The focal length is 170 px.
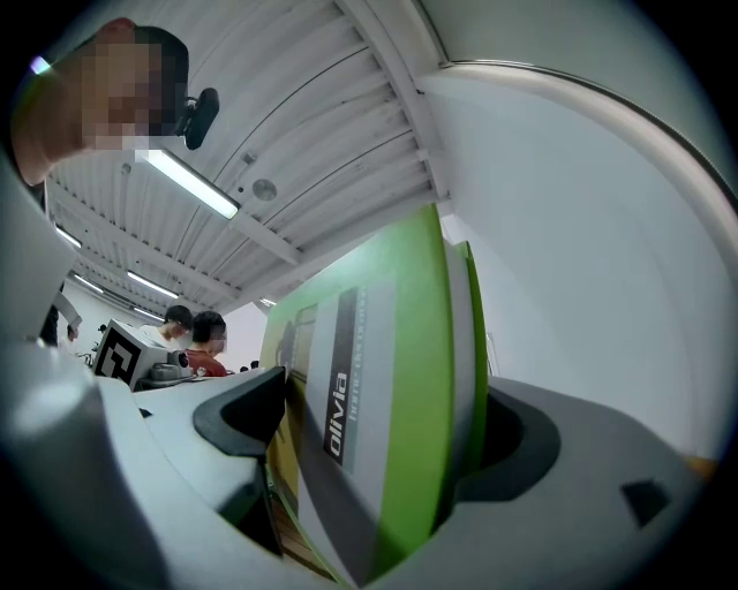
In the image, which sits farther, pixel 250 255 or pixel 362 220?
pixel 250 255

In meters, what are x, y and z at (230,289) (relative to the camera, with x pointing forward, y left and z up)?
(2.576, 2.438, 0.009)

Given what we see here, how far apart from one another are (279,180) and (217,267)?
1871 mm

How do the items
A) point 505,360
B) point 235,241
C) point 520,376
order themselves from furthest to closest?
1. point 235,241
2. point 505,360
3. point 520,376

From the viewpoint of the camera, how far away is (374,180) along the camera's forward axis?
1353mm

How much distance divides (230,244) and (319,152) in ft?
5.318

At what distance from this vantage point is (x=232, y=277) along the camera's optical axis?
2372mm

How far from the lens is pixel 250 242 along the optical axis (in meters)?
1.842

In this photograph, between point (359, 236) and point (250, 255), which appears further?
point (250, 255)

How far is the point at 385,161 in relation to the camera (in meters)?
1.215

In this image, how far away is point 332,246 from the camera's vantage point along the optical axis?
72.27 inches

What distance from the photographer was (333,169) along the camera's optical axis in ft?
4.014

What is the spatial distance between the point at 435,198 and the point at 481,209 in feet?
1.988

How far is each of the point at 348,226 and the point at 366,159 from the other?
2.367 feet

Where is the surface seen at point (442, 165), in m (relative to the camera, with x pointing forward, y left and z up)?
(1.104, -0.552, 0.952)

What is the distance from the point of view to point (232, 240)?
1.758 m

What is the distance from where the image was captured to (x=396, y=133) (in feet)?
3.314

